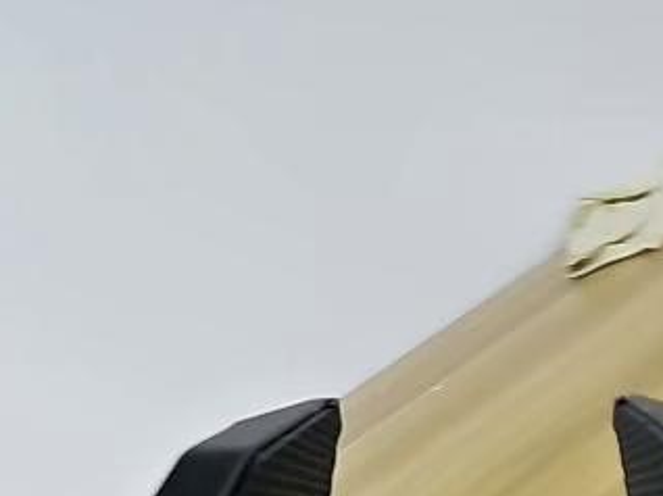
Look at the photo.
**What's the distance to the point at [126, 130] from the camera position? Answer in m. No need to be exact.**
Estimated at 0.61 meters.

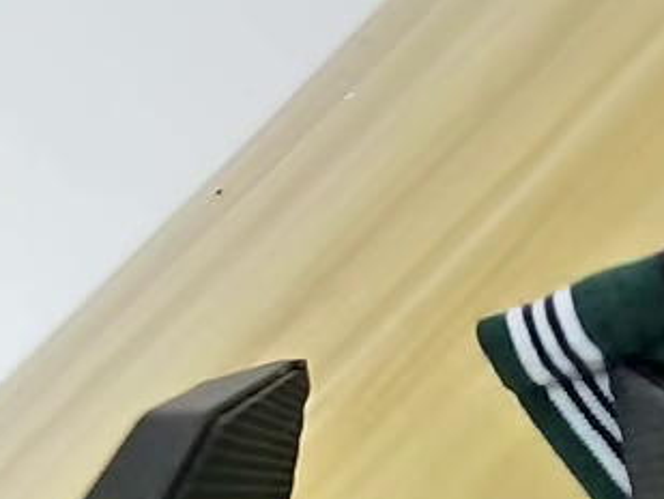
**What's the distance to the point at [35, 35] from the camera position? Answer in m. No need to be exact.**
Estimated at 0.57 meters.

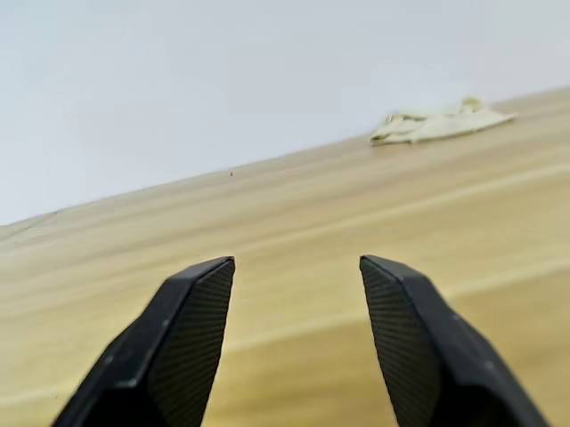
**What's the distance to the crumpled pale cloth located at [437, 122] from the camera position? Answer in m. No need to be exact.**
Estimated at 0.52 meters.

